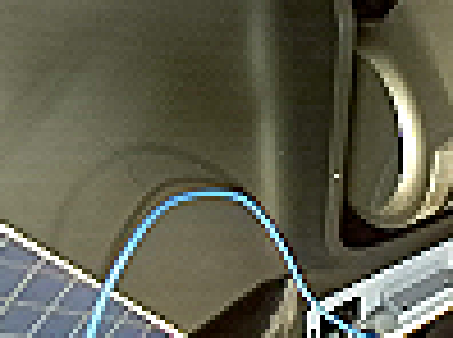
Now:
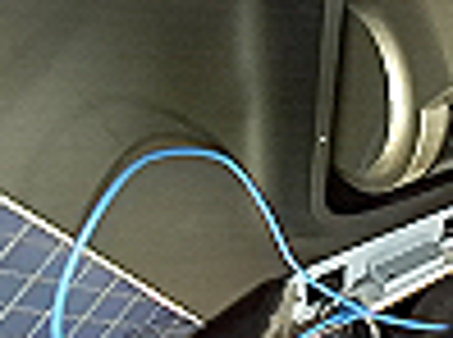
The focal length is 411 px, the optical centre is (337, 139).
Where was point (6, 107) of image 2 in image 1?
[36, 158]
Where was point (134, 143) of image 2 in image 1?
[156, 187]
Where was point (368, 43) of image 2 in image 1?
[377, 84]
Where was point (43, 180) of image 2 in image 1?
[69, 225]
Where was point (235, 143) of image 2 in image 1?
[252, 182]
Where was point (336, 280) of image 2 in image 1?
[350, 312]
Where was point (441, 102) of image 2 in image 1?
[451, 145]
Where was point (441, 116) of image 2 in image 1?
[452, 156]
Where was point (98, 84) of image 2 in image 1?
[121, 132]
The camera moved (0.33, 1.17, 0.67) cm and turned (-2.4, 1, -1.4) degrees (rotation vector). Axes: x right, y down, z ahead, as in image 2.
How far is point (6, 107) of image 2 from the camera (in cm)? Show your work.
Same point in image 1: (36, 158)
Lens distortion: small
With the camera's turn undone = (36, 158) rotated by (2.4, -1, 1.4) degrees = (25, 133)
Shift in y = 133 - 107 = 26 px
Pixels from centre = 133 - 139 = -6 px
Depth = (focal length · move down - pixels from centre · move ahead) / shift = (411 · 1.17 - (-6) · 0.67) / 26 = (480.87 - (-4.02)) / 26 = 484.89 / 26 = 18.6 cm
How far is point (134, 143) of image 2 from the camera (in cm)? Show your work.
Same point in image 1: (156, 187)
Lens distortion: small
With the camera's turn undone = (156, 187) rotated by (2.4, -1, 1.4) degrees = (147, 165)
Shift in y = 165 - 143 = 22 px
Pixels from centre = 165 - 139 = 26 px
Depth = (focal length · move down - pixels from centre · move ahead) / shift = (411 · 1.17 - 26 · 0.67) / 22 = (480.87 - 17.42) / 22 = 463.45 / 22 = 21.1 cm
